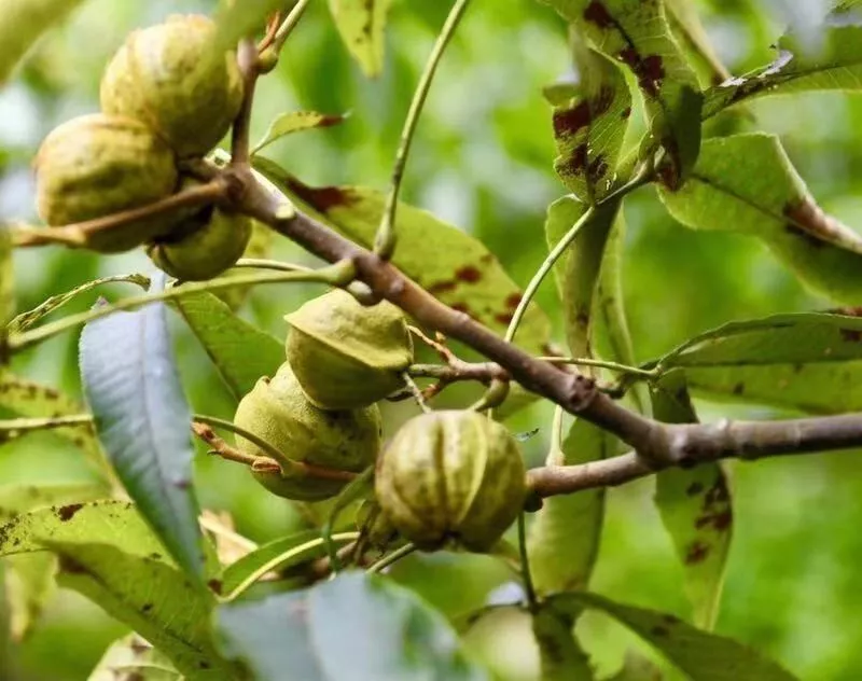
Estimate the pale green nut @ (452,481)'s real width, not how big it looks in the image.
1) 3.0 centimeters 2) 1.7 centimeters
1) 3.0 centimeters

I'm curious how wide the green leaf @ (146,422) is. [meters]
0.018 meters.

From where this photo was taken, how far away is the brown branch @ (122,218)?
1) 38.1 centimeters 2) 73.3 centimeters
1) 38.1 centimeters

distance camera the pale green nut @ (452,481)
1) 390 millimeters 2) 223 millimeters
1) 390 millimeters

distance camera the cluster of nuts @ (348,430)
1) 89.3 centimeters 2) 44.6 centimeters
2) 44.6 centimeters

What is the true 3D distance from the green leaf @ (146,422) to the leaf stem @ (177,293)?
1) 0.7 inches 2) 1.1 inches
2) 1.1 inches

